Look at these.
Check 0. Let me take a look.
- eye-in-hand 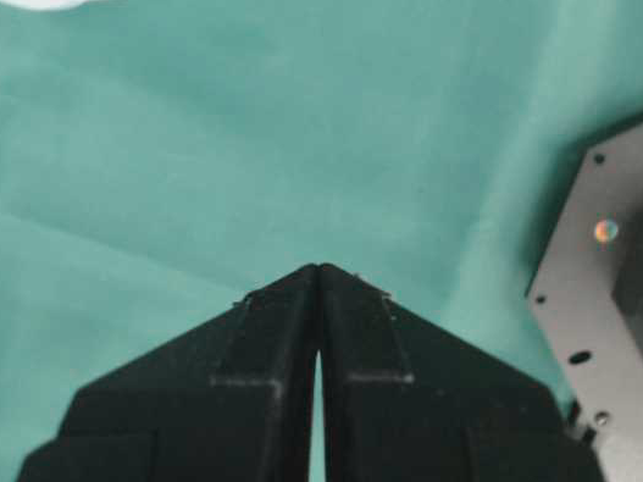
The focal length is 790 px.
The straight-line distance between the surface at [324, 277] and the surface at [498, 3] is 22.0 centimetres.
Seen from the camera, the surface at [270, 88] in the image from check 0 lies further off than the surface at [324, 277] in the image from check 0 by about 20.4 centimetres.
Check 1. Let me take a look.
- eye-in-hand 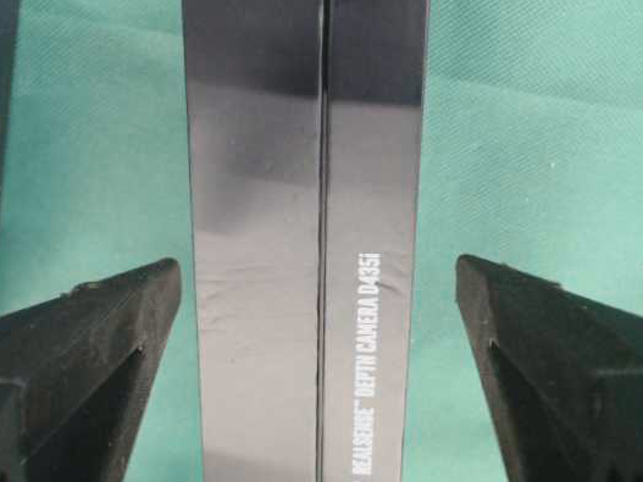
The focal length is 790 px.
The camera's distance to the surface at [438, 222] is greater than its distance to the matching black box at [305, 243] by 8.9 centimetres.
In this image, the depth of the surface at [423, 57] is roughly 16.7 centimetres.
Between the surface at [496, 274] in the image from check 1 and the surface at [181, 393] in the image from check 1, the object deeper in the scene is the surface at [181, 393] in the image from check 1.
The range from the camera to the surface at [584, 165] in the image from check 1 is 26.2 centimetres.
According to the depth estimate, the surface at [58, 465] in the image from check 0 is 7.8 centimetres from the camera.
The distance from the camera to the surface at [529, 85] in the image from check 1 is 25.5 centimetres.
